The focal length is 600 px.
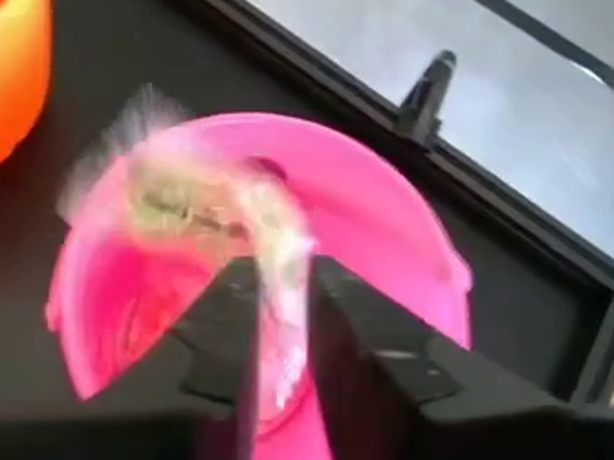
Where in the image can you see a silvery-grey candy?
[191, 202]

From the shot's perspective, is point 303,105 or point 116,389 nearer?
point 116,389

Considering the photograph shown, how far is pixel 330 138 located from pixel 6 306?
0.187m

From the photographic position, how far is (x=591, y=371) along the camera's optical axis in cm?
36.0

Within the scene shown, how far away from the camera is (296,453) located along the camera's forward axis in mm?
212

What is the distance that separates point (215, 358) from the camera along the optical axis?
0.068 m

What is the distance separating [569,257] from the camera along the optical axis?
1.249ft

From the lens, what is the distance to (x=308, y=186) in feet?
0.868

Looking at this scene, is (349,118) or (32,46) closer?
(32,46)

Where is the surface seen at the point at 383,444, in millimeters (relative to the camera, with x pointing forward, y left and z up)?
(72, -9, -25)

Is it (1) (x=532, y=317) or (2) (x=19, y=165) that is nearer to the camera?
(2) (x=19, y=165)

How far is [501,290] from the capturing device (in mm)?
376

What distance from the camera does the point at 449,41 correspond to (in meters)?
1.512

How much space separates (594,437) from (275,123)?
21.2 cm

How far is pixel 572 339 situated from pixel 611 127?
136.7 cm

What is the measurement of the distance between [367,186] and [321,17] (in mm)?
1274

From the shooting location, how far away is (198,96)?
368 mm

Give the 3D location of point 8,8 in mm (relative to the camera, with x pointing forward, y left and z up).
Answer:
(203, 110, 82)
